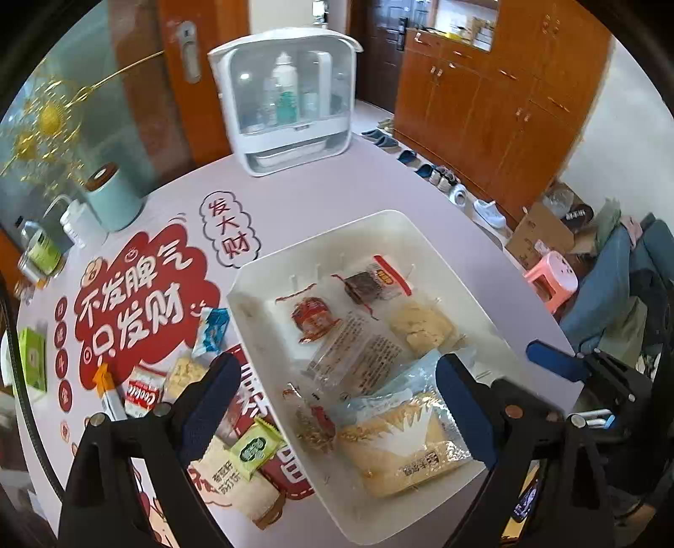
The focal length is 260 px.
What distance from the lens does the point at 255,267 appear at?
284 mm

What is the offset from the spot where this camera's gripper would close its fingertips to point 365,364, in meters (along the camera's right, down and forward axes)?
(0.033, 0.050, 0.138)

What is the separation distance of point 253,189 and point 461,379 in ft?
1.650

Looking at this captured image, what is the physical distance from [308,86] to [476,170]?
1.598 metres

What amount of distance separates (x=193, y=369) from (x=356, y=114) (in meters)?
2.845

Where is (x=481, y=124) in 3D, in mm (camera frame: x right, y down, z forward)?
(961, -1056, 1254)

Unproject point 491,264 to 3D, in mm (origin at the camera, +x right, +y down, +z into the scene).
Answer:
(278, -38, 400)

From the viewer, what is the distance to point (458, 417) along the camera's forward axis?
84 millimetres

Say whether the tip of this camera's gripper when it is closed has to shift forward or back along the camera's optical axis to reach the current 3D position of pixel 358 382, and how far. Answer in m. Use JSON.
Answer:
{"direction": "forward", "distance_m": 0.131}

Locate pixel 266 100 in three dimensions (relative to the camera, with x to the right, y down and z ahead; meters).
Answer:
(-0.128, -0.343, 0.379)

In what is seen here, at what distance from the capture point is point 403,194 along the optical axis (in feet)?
1.575

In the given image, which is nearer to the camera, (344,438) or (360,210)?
(344,438)

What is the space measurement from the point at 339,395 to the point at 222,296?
0.719 ft

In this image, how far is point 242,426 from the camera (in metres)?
0.265

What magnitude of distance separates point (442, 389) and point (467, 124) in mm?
1894

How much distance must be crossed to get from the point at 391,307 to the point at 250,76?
453 millimetres

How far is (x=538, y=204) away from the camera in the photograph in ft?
3.424

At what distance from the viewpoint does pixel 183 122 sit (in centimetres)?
43.9

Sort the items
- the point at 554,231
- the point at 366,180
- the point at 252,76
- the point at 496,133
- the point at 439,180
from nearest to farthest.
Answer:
1. the point at 252,76
2. the point at 366,180
3. the point at 554,231
4. the point at 496,133
5. the point at 439,180

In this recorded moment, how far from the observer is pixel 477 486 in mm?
219

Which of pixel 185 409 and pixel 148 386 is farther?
pixel 148 386

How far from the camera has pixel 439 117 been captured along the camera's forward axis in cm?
149.7

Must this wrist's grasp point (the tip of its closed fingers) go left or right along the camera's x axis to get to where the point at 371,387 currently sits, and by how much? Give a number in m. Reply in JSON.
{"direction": "right", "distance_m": 0.039}

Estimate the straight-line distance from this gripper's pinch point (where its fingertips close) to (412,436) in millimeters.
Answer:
166

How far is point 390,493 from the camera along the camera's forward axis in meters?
0.204

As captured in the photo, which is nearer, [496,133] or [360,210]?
[360,210]

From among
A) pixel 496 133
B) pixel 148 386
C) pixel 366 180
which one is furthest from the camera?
pixel 496 133
